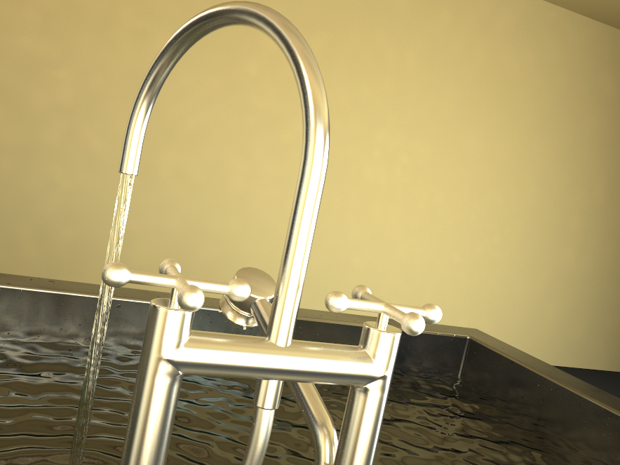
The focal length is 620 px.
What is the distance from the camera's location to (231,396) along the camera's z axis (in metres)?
1.20

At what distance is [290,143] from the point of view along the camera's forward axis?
3.92 metres

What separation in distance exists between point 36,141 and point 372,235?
2161 mm

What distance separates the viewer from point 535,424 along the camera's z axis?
141 centimetres

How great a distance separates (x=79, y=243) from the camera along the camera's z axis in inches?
140

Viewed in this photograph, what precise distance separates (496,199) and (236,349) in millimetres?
4383

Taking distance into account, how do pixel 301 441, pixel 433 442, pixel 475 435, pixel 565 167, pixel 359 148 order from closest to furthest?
1. pixel 301 441
2. pixel 433 442
3. pixel 475 435
4. pixel 359 148
5. pixel 565 167

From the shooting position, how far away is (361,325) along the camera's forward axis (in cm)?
155

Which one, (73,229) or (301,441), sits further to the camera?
(73,229)

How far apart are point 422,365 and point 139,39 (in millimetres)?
2667

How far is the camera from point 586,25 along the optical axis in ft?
15.1

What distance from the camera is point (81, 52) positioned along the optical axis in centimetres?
340

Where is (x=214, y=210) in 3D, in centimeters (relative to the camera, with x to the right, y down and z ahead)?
(-59, -13, 381)

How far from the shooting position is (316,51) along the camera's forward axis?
389 centimetres

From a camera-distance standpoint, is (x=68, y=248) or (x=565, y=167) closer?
(x=68, y=248)

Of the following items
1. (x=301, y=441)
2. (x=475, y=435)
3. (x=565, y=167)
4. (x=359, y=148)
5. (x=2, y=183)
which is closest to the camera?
(x=301, y=441)

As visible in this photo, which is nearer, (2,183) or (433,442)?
(433,442)

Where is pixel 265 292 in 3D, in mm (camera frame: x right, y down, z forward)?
(-45, 60, 628)

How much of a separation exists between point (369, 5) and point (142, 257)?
2135mm

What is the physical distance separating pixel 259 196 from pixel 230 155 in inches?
12.6

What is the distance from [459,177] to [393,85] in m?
0.83

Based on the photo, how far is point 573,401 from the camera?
4.36 feet

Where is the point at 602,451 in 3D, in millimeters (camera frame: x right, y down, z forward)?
(581, 435, 1247)
